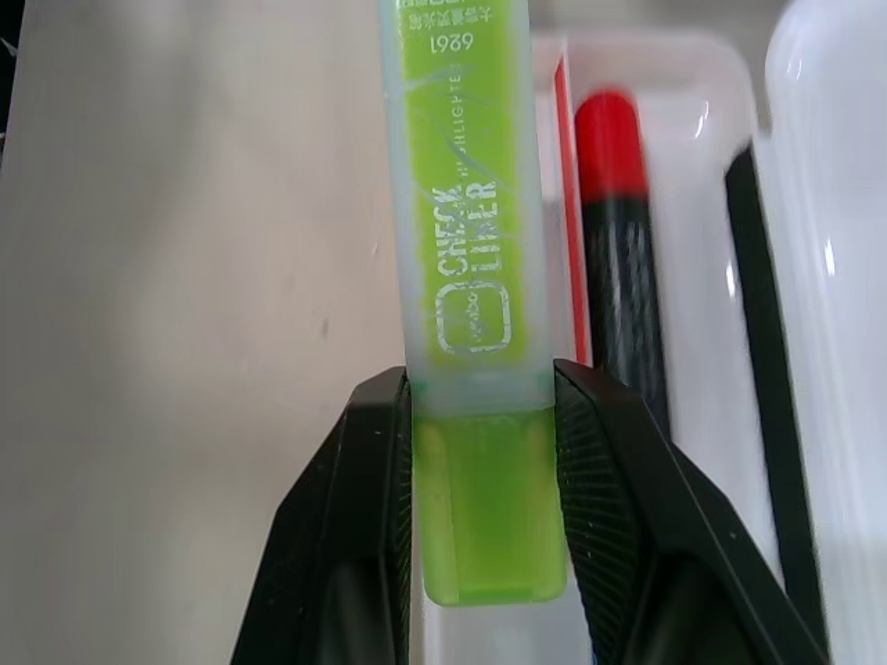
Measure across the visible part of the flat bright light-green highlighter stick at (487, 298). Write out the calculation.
Real span: about 2.3 cm
Edge pixels: (402, 305), (547, 294)
Apparent span = sqrt((547 - 402)^2 + (305 - 294)^2) = 145 px
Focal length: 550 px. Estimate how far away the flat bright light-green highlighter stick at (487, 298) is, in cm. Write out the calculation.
Depth = focal length * real span / apparent span = 550 * 2.3 / 145 = 8.7 cm
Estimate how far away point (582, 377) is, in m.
0.084
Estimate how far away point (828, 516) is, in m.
0.118
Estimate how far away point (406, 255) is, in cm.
8.8
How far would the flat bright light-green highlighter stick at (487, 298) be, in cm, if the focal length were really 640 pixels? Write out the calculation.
Depth = focal length * real span / apparent span = 640 * 2.3 / 145 = 10.2 cm
